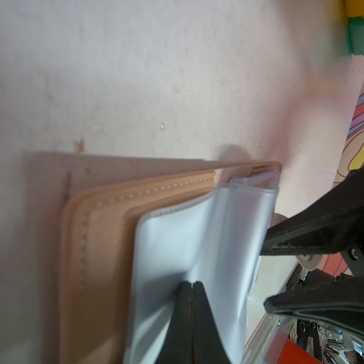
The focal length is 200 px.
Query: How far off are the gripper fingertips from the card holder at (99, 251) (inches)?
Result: 2.2 inches
